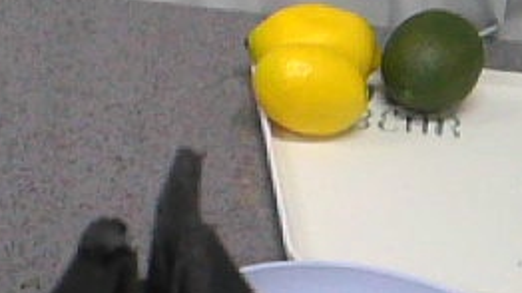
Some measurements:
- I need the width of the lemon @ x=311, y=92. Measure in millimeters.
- roughly 72 millimeters
